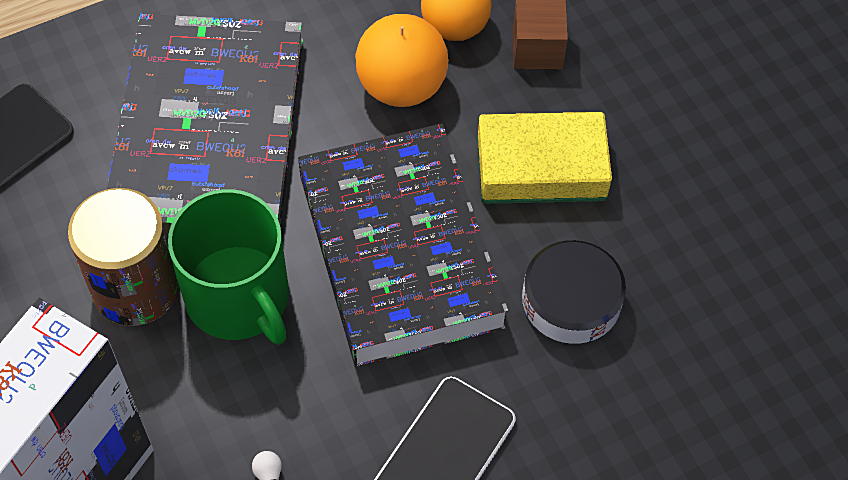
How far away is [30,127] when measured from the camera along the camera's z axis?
1300 millimetres

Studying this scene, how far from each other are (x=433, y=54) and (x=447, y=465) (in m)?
0.367

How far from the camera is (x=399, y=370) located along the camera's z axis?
3.931 feet

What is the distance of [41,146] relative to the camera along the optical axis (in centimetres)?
129.0

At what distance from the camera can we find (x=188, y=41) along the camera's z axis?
52.26 inches

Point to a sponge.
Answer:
[543, 157]

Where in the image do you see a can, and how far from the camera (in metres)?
[573, 291], 1.197 metres

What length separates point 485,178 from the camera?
124.8cm

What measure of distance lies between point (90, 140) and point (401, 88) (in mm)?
287

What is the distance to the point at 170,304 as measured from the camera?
1.215 metres

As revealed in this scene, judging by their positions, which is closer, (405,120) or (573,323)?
(573,323)

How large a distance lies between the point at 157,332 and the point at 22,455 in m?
0.276

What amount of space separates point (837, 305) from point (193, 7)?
2.153ft

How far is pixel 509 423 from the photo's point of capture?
1168 mm

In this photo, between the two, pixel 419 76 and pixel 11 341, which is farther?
pixel 419 76

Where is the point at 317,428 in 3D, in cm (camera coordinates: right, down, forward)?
(-8.7, 15.4, 117.2)

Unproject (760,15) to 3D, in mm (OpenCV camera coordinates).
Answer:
(324, -216, 1385)

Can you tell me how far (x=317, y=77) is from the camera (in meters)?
1.342
